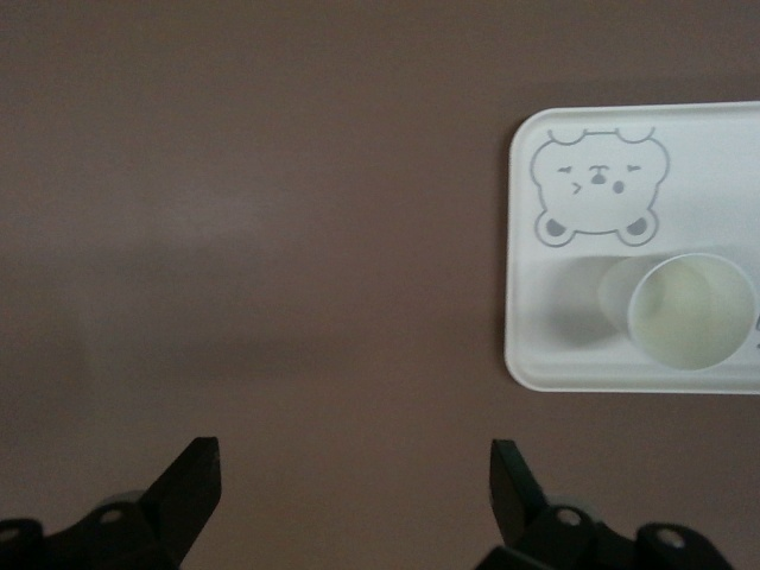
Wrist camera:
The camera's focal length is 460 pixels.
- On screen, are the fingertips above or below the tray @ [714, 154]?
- below
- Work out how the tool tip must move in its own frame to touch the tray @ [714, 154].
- 26.0 centimetres right, 14.8 centimetres up, 19.5 centimetres forward
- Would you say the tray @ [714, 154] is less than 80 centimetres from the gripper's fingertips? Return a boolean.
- true
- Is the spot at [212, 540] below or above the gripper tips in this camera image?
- below
